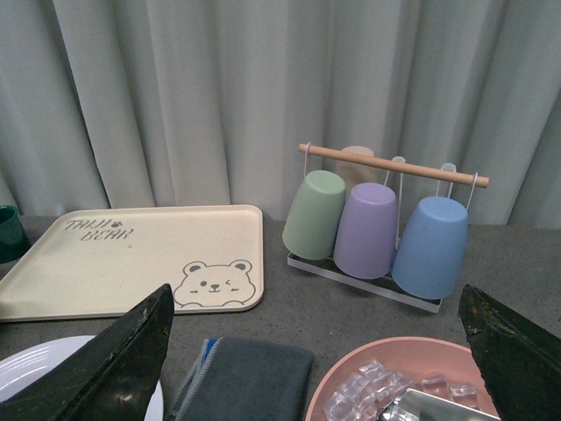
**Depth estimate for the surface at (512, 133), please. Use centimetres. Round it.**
About 58 cm.

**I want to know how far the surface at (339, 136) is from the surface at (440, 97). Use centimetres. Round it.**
Estimated: 17 cm.

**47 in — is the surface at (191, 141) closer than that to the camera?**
yes

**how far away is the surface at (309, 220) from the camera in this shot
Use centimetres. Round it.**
45 cm from the camera.

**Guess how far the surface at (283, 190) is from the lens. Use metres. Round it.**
Maybe 0.64 m.

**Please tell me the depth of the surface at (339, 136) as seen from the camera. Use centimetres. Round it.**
The camera is 62 cm from the surface at (339, 136).

